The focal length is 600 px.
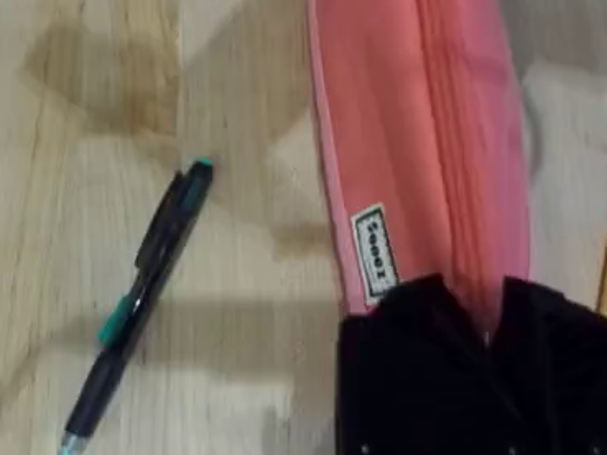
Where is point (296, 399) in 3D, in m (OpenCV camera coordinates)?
(-0.003, 0.075, 0.259)

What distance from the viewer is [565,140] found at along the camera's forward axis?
292 millimetres

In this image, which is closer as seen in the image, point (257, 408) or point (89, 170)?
point (257, 408)

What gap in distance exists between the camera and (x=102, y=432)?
0.834ft

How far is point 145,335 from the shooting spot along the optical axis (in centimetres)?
26.4

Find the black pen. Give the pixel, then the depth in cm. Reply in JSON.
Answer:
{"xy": [134, 314], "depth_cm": 26.2}

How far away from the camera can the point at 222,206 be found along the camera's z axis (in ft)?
0.917

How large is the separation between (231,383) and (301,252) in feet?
0.217

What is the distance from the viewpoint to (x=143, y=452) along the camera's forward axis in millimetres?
252

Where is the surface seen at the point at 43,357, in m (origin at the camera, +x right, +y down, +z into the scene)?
(-0.112, 0.056, 0.261)

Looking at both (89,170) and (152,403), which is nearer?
(152,403)

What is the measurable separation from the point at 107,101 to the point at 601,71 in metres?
0.245

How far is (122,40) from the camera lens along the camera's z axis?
0.299m

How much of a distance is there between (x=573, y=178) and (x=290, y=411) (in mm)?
174

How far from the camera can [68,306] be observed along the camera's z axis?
267mm

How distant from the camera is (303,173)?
0.932 ft

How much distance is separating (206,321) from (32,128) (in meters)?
0.123

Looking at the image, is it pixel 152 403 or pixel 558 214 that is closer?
pixel 152 403
